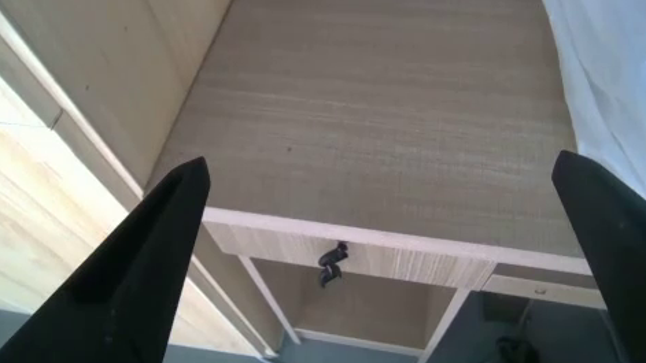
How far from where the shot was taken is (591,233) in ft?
0.338

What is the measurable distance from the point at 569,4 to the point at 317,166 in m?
0.250

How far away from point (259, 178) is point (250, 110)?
2.99 inches

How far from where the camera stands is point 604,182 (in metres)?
0.102

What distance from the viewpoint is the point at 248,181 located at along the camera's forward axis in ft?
1.249

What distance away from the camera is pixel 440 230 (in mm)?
348

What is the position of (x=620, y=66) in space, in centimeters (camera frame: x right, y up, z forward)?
(19.9, 7.7, 29.3)

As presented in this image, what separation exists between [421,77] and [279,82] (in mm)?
137

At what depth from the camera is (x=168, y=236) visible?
100mm

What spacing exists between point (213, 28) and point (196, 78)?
64mm

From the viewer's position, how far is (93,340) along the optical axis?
7.5cm

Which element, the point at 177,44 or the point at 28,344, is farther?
the point at 177,44

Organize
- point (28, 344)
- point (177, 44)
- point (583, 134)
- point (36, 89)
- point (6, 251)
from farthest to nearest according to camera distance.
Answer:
point (6, 251) > point (177, 44) > point (583, 134) > point (36, 89) > point (28, 344)

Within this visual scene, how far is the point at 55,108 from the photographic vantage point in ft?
0.940

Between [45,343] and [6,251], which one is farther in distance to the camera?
[6,251]

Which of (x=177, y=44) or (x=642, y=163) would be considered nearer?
(x=642, y=163)

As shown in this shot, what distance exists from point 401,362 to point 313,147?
69.5 centimetres

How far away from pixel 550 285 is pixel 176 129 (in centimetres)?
38.2

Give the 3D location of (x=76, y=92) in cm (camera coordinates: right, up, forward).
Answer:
(-15.9, 5.7, 29.2)

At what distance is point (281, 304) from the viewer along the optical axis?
0.748 meters

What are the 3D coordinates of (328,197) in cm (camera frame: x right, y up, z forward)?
(0.4, -1.4, 36.9)

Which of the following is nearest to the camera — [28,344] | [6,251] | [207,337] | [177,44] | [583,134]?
[28,344]

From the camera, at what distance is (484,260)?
1.290ft
